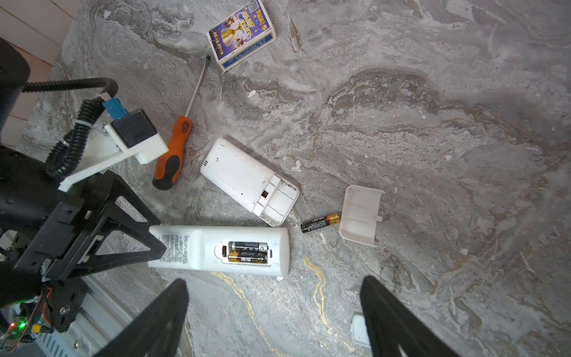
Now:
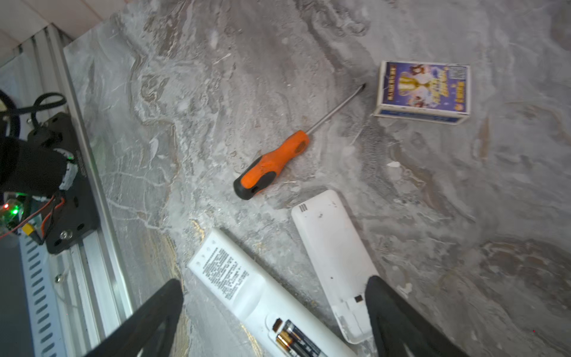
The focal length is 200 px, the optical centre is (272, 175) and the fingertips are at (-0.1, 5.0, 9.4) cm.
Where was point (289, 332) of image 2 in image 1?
[234, 249]
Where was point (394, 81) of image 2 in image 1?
[219, 40]
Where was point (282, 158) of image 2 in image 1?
[175, 143]
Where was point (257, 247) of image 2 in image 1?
[196, 214]
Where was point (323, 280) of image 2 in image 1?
[238, 199]
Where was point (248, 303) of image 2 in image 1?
[198, 253]
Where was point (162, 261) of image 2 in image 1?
[141, 275]
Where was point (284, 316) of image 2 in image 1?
[225, 241]
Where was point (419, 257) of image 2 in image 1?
[295, 139]
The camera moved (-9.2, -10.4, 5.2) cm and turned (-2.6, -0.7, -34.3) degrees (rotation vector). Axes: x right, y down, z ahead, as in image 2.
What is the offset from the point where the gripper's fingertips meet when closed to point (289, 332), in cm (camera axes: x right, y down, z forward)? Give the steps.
Same point in image 1: (234, 249)
Lens distortion: small
Without the rotation = (234, 249) rotated by (2.6, 0.7, 34.3) degrees = (205, 206)
Parallax in y = 206 - 332 = -126 px
Pixels from centre = 206 - 175 = 31 px
Depth = (focal length · move down - pixels from centre · move ahead) / parallax = (200 · (-10.4) - 31 · 5.2) / (-126) = (-2080 - 161.2) / (-126) = -2241.2 / (-126) = 17.8 cm
Right of the camera ≈ 1.5 cm
Down from the camera ≈ 13.1 cm
From the fingertips = (right, down, depth) - fingertips = (1.5, 13.1, 17.8) - (-0.1, 5.0, 9.4) = (1.6, 8.1, 8.4) cm
Would the fingertips close on that exact spot? no
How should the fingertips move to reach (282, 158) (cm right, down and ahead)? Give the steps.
Same point in image 1: (175, 143)
Lens distortion: small
Without the rotation = (175, 143) rotated by (2.6, 0.7, 34.3) degrees = (214, 85)
Parallax in y = 85 - 158 = -73 px
Pixels from centre = 85 - 175 = -90 px
Depth = (focal length · move down - pixels from centre · move ahead) / parallax = (200 · (-10.4) - (-90) · 5.2) / (-73) = (-2080 - (-468)) / (-73) = -1612 / (-73) = 22.1 cm
Right of the camera = (x - centre x) · depth / focal length = (282 - 272) · 22.1 / 200 = 1.1 cm
Down from the camera = (y - centre y) · depth / focal length = (158 - 175) · 22.1 / 200 = -1.9 cm
From the fingertips = (right, down, depth) - fingertips = (1.1, -1.9, 22.1) - (-0.1, 5.0, 9.4) = (1.2, -6.9, 12.7) cm
Would the fingertips close on that exact spot? no
